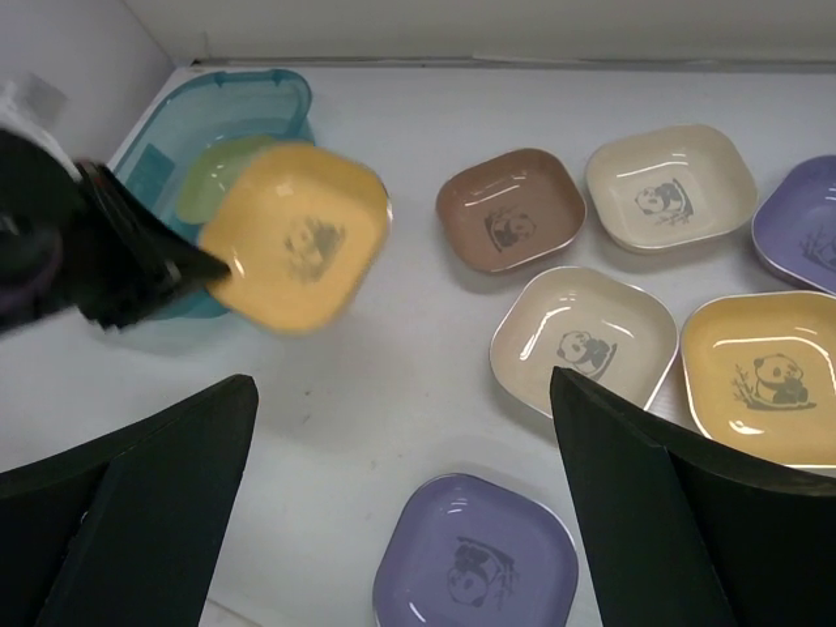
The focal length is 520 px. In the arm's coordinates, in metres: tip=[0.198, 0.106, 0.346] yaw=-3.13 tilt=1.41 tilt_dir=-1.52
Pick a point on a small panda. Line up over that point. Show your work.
Small panda: pixel (779, 385)
Where the gripper would land: (518, 535)
Error right in the picture ≈ 0.225 m
Error up in the picture ≈ 0.103 m
Picture right, in the arm's axes = (cos(yaw), sin(yaw)) = (cos(-3.13), sin(-3.13)) = (-1.000, -0.012)
Picture up, in the arm's axes = (-sin(yaw), cos(yaw)) = (0.012, -1.000)
Move = error right · picture right + error up · picture up = 0.225 · (-1.000, -0.012) + 0.103 · (0.012, -1.000) = (-0.224, -0.106) m
Target = tip + move = (0.198, 0.106) + (-0.224, -0.106) = (-0.026, 0.000) m
Distance to move = √((-0.224)² + (-0.106)²) = 0.248 m
Lined up to begin with (within 0.02 m)? 0.248 ≥ 0.02, so no
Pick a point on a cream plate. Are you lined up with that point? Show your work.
Cream plate: pixel (576, 319)
Where the gripper would land: (518, 535)
Error right in the picture ≈ 0.075 m
Error up in the picture ≈ 0.190 m
Picture right, in the arm's axes = (cos(yaw), sin(yaw)) = (cos(-3.13), sin(-3.13)) = (-1.000, -0.012)
Picture up, in the arm's axes = (-sin(yaw), cos(yaw)) = (0.012, -1.000)
Move = error right · picture right + error up · picture up = 0.075 · (-1.000, -0.012) + 0.190 · (0.012, -1.000) = (-0.073, -0.191) m
Target = tip + move = (0.198, 0.106) + (-0.073, -0.191) = (0.125, -0.085) m
Distance to move = √((-0.073)² + (-0.191)²) = 0.204 m
Lined up (within 0.02 m)? 0.204 ≥ 0.02, so no
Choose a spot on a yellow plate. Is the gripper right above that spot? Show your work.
Yellow plate: pixel (297, 229)
Where the gripper would land: (518, 535)
Error right in the picture ≈ -0.139 m
Error up in the picture ≈ 0.219 m
Picture right, in the arm's axes = (cos(yaw), sin(yaw)) = (cos(-3.13), sin(-3.13)) = (-1.000, -0.012)
Picture up, in the arm's axes = (-sin(yaw), cos(yaw)) = (0.012, -1.000)
Move = error right · picture right + error up · picture up = -0.139 · (-1.000, -0.012) + 0.219 · (0.012, -1.000) = (0.142, -0.217) m
Target = tip + move = (0.198, 0.106) + (0.142, -0.217) = (0.340, -0.111) m
Distance to move = √(0.142² + (-0.217)²) = 0.259 m
Lined up (within 0.02 m)? 0.259 ≥ 0.02, so no
